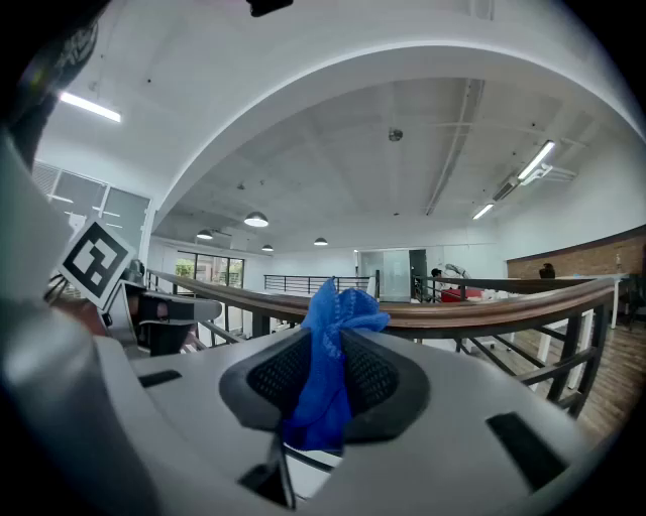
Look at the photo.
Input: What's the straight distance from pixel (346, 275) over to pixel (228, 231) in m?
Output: Somewhere around 5.39 m.
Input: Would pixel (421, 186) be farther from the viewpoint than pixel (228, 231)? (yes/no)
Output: No
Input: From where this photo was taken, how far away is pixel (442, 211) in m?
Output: 4.92 m from the camera.
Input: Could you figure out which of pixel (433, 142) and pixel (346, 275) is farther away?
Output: pixel (346, 275)
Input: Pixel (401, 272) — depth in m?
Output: It's roughly 7.19 m from the lens.
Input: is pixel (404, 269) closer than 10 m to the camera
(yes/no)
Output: Yes
